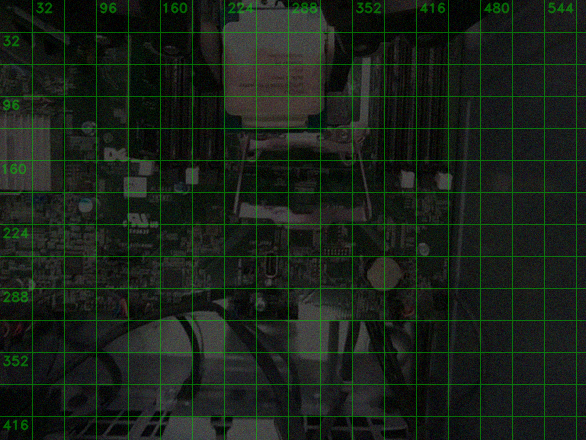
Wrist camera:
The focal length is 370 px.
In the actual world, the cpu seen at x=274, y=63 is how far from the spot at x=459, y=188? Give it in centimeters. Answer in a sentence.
That's roughly 12.6 centimeters.
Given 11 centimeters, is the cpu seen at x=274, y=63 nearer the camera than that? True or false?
false
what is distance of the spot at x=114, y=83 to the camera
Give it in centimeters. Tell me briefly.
Maybe 20.4 centimeters.
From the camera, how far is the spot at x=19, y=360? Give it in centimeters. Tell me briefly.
22.2 centimeters.
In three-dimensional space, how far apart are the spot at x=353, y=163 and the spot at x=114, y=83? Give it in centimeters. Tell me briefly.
Looks like 14.3 centimeters.
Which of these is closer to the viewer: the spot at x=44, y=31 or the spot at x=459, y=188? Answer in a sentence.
The spot at x=44, y=31 is nearer the lens.
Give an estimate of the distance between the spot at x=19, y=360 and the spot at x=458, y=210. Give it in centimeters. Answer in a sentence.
The distance is about 28.1 centimeters.
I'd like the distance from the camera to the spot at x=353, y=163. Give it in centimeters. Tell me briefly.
21.0 centimeters or so.
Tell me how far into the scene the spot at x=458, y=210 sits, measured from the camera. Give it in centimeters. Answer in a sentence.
It's 20.9 centimeters away.
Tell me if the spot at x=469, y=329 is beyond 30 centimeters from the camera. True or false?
false
